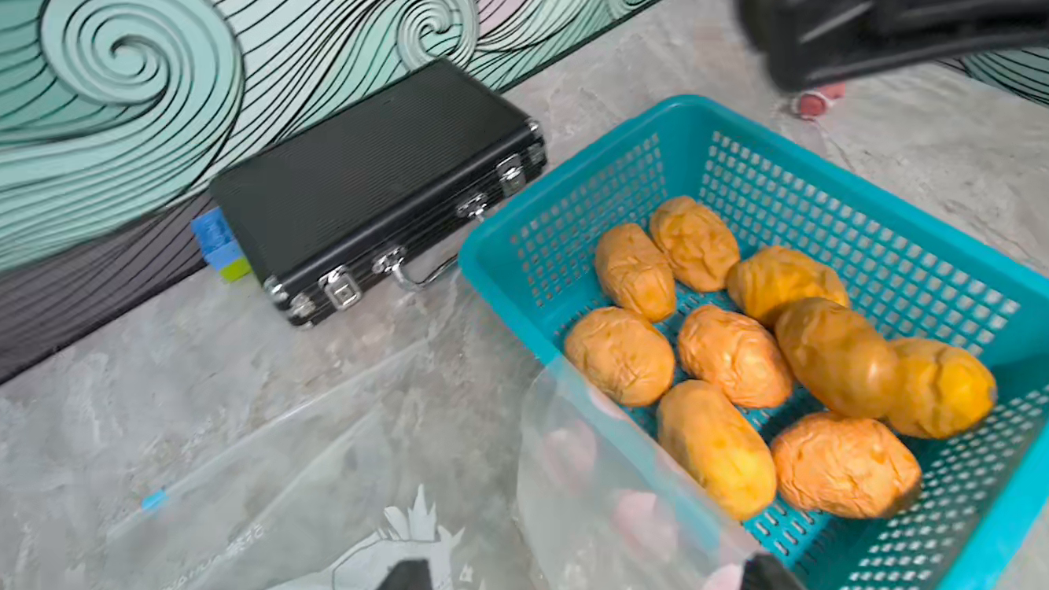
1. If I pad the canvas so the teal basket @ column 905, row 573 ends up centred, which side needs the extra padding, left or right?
right
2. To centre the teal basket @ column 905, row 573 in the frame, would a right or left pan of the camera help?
right
